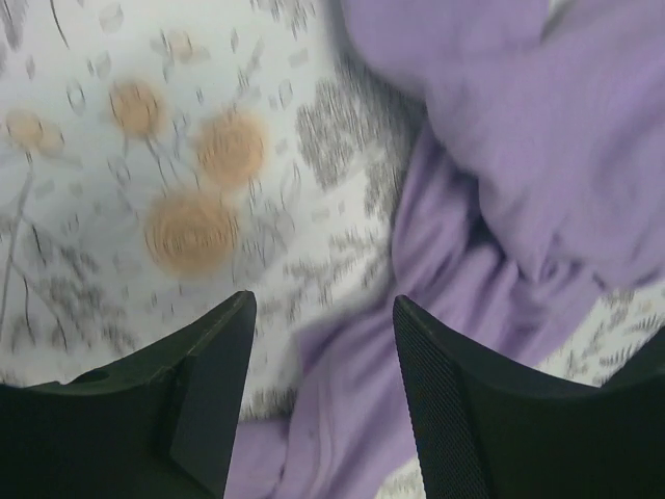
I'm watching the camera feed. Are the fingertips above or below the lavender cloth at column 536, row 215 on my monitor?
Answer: below
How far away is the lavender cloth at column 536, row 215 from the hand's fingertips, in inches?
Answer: 4.3 inches
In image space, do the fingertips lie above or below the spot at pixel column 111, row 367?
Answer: above
